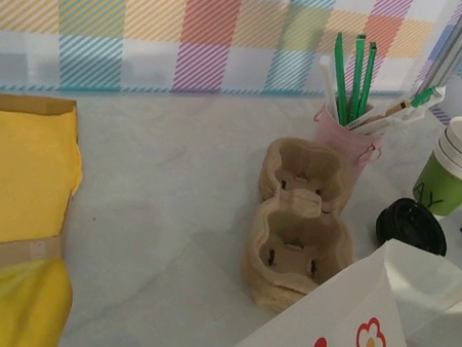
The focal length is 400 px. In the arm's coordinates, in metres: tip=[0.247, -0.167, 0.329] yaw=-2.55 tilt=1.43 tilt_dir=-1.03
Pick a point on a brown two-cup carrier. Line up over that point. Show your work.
Brown two-cup carrier: at (294, 223)
Going straight down, the gripper lands: below the picture
Gap right in the picture ≈ 0.102 m
Gap up in the picture ≈ 0.243 m
Picture right, in the arm's axes = (cos(yaw), sin(yaw)) = (cos(-2.55), sin(-2.55)) = (-0.830, -0.558)
Picture up, in the arm's axes = (-sin(yaw), cos(yaw)) = (0.558, -0.830)
Move = gap right * picture right + gap up * picture up = 0.102 * (-0.830, -0.558) + 0.243 * (0.558, -0.830) = (0.051, -0.259) m
Target = tip + move = (0.247, -0.167) + (0.051, -0.259) = (0.298, -0.426) m
Length of the move = sqrt(0.051^2 + (-0.259)^2) = 0.264 m
Lined up to begin with (within 0.02 m)? 0.264 >= 0.02, so no
